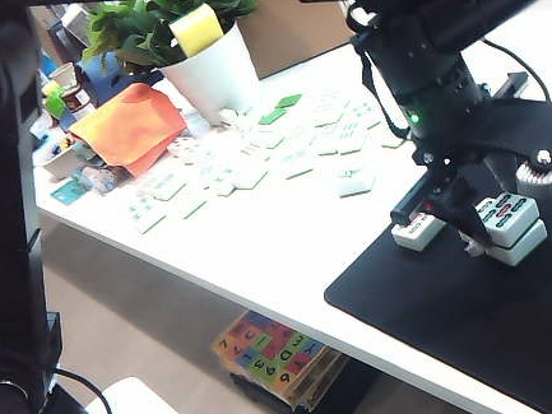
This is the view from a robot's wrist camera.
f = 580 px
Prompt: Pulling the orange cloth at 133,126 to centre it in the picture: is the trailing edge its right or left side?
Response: left

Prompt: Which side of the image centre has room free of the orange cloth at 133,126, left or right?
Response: right

